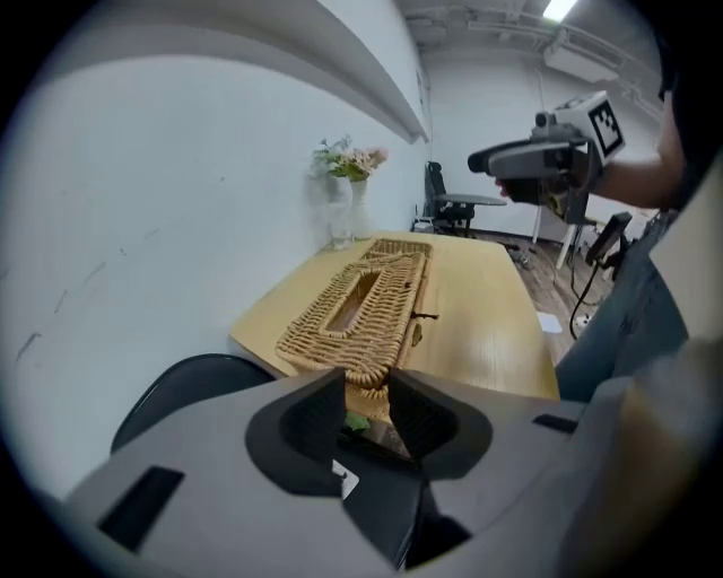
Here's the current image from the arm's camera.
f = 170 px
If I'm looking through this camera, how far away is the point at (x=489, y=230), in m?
2.522 m.
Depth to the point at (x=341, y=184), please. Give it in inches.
24.1 in.
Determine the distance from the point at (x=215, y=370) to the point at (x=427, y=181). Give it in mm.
2826 mm.
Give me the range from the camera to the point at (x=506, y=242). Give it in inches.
89.1 in.
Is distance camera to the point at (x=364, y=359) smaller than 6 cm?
No.
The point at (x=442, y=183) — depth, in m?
2.197 m.
